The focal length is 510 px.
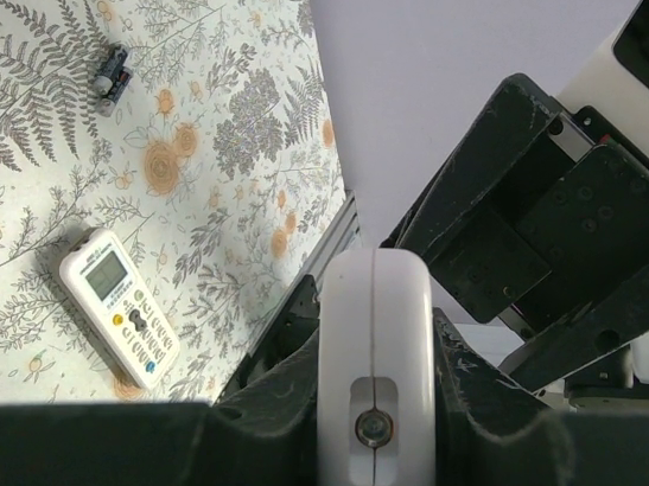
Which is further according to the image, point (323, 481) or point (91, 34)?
point (91, 34)

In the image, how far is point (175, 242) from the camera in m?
0.473

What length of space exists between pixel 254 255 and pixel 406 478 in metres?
0.540

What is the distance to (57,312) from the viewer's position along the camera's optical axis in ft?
1.205

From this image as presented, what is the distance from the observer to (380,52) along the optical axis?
728mm

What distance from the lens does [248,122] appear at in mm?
576

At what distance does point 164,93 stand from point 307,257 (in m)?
0.333

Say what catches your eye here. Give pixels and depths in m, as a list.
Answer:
- slim white-edged remote control (121,305): 0.388 m

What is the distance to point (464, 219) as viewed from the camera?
0.177 m

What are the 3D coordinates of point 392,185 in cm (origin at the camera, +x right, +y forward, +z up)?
(11.5, 84.8, 9.6)

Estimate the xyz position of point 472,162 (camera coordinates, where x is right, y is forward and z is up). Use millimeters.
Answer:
(51, 171, 28)

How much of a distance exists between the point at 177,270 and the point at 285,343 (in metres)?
0.200

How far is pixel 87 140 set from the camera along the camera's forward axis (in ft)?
1.263

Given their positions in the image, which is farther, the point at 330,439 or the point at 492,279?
the point at 492,279

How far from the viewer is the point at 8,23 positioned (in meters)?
0.332

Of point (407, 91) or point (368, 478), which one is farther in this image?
point (407, 91)

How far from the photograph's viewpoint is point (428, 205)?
7.01 inches

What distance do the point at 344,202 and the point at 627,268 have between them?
2.277ft
